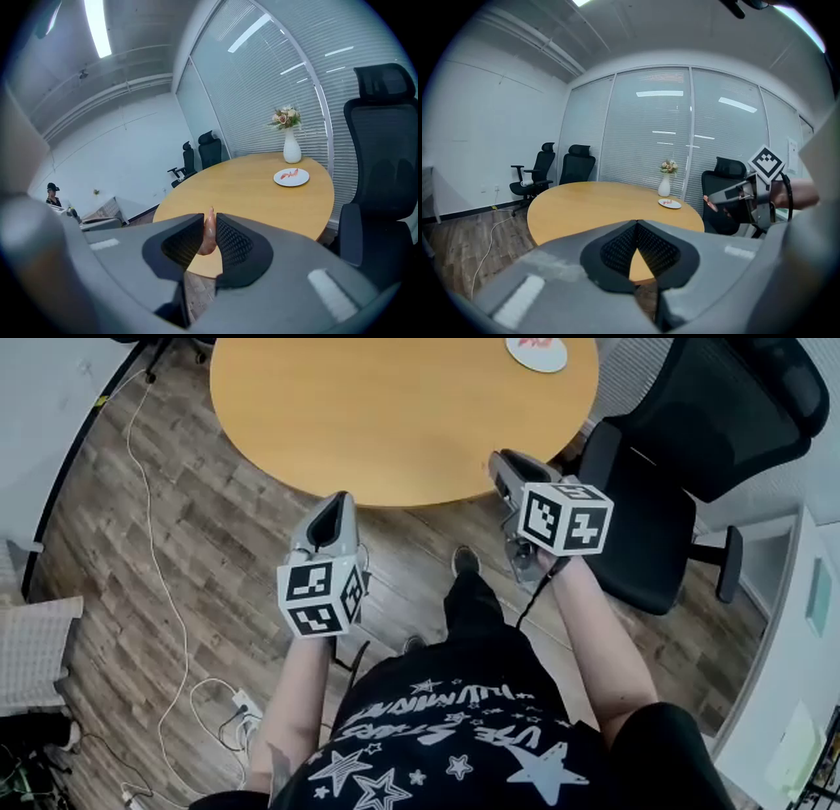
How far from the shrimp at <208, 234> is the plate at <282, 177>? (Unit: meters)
0.44 m
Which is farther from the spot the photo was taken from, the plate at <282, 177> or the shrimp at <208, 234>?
The plate
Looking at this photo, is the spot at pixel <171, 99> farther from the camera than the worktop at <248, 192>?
Yes
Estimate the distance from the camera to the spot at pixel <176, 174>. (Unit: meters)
2.27 m
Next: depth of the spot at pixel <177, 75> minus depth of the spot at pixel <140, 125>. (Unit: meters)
-0.38 m
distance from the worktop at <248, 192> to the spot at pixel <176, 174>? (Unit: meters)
2.10 m
